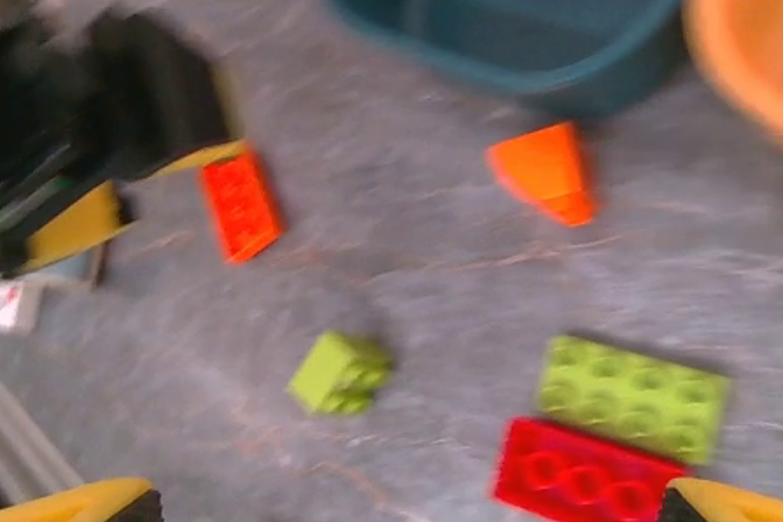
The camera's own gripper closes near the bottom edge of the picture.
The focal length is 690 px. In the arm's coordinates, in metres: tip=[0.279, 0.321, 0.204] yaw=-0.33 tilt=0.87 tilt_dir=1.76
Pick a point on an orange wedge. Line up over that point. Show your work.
Orange wedge: at (543, 172)
Going straight down, the gripper lands at: (657, 470)
Error right in the image ≈ -0.029 m
Error up in the image ≈ 0.109 m
Image right, in the arm's axes = (cos(yaw), sin(yaw)) = (cos(-0.33), sin(-0.33)) = (0.946, -0.324)
Image up, in the arm's axes = (-sin(yaw), cos(yaw)) = (0.324, 0.946)
Move = error right × image right + error up × image up = -0.029 × (0.946, -0.324) + 0.109 × (0.324, 0.946) = (0.008, 0.113) m
Target = tip + move = (0.279, 0.321) + (0.008, 0.113) = (0.287, 0.434) m
Distance to move = √(0.008² + 0.113²) = 0.113 m
Lined up before the move (within 0.02 m)? 0.113 ≥ 0.02, so no
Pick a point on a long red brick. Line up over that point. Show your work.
Long red brick: at (592, 484)
Going straight down, the gripper lands at: (657, 470)
Error right in the image ≈ -0.023 m
Error up in the image ≈ -0.006 m
Image right, in the arm's axes = (cos(yaw), sin(yaw)) = (cos(-0.33), sin(-0.33)) = (0.946, -0.324)
Image up, in the arm's axes = (-sin(yaw), cos(yaw)) = (0.324, 0.946)
Move = error right × image right + error up × image up = -0.023 × (0.946, -0.324) + (-0.006) × (0.324, 0.946) = (-0.024, 0.002) m
Target = tip + move = (0.279, 0.321) + (-0.024, 0.002) = (0.255, 0.323) m
Distance to move = √((-0.024)² + 0.002²) = 0.024 m
Lined up before the move (within 0.02 m)? 0.024 ≥ 0.02, so no
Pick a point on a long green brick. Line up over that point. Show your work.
Long green brick: at (634, 396)
Going straight down, the gripper lands at: (657, 470)
Error right in the image ≈ -0.007 m
Error up in the image ≈ 0.025 m
Image right, in the arm's axes = (cos(yaw), sin(yaw)) = (cos(-0.33), sin(-0.33)) = (0.946, -0.324)
Image up, in the arm's axes = (-sin(yaw), cos(yaw)) = (0.324, 0.946)
Move = error right × image right + error up × image up = -0.007 × (0.946, -0.324) + 0.025 × (0.324, 0.946) = (0.001, 0.026) m
Target = tip + move = (0.279, 0.321) + (0.001, 0.026) = (0.280, 0.347) m
Distance to move = √(0.001² + 0.026²) = 0.026 m
Lined up before the move (within 0.02 m)? 0.026 ≥ 0.02, so no
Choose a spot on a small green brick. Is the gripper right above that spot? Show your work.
Small green brick: at (338, 372)
Going straight down, the gripper lands at: (657, 470)
Error right in the image ≈ -0.124 m
Error up in the image ≈ 0.039 m
Image right, in the arm's axes = (cos(yaw), sin(yaw)) = (cos(-0.33), sin(-0.33)) = (0.946, -0.324)
Image up, in the arm's axes = (-sin(yaw), cos(yaw)) = (0.324, 0.946)
Move = error right × image right + error up × image up = -0.124 × (0.946, -0.324) + 0.039 × (0.324, 0.946) = (-0.105, 0.077) m
Target = tip + move = (0.279, 0.321) + (-0.105, 0.077) = (0.174, 0.398) m
Distance to move = √((-0.105)² + 0.077²) = 0.130 m
Lined up (within 0.02 m)? 0.130 ≥ 0.02, so no
